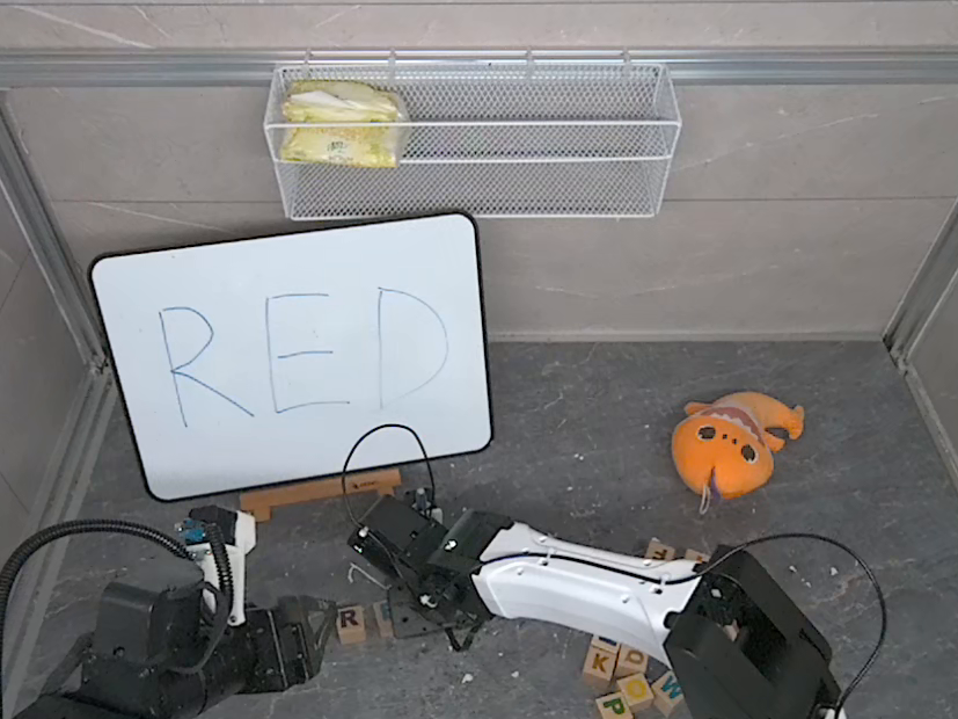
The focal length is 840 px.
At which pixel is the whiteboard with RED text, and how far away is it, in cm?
(242, 363), 94.6 cm
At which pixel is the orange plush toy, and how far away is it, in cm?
(726, 448), 100.9 cm
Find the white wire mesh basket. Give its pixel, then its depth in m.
(607, 153), 0.901 m
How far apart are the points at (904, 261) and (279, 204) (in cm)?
84.8
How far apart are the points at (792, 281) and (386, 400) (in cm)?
61.6
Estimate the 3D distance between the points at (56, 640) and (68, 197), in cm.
55.5
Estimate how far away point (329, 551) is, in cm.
101.7
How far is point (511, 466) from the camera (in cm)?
109.5
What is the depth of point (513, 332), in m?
1.276
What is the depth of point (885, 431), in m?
1.137
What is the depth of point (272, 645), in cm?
63.6
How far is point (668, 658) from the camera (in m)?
0.540
